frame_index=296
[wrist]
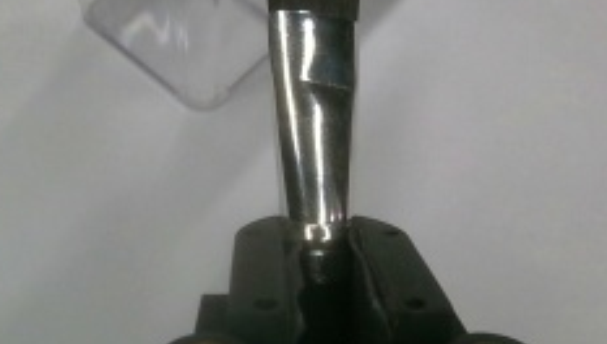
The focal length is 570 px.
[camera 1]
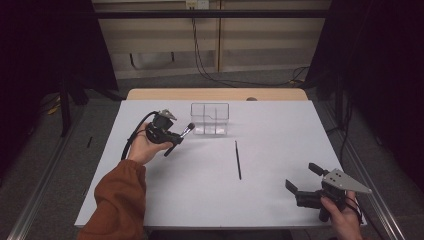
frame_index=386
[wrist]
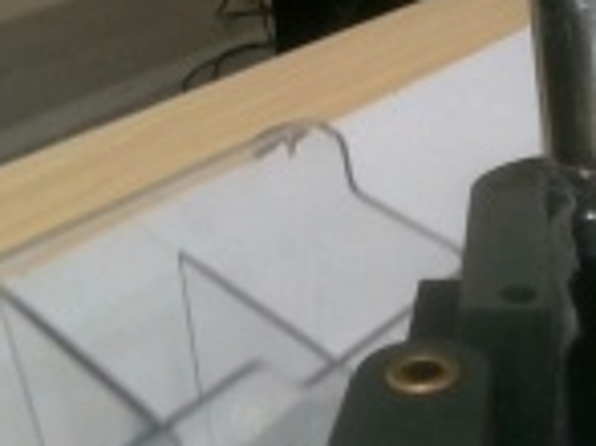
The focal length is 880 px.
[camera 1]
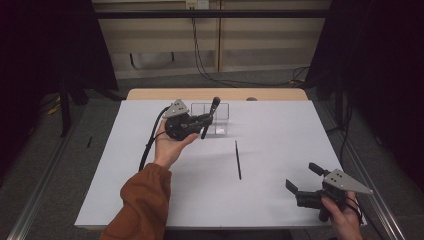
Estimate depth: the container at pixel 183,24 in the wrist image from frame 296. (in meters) 0.151
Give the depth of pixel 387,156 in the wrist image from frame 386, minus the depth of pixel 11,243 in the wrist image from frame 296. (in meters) 0.253
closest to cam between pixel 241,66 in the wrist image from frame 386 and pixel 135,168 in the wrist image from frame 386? pixel 135,168 in the wrist image from frame 386
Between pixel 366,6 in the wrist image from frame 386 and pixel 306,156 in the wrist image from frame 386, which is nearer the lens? pixel 306,156 in the wrist image from frame 386
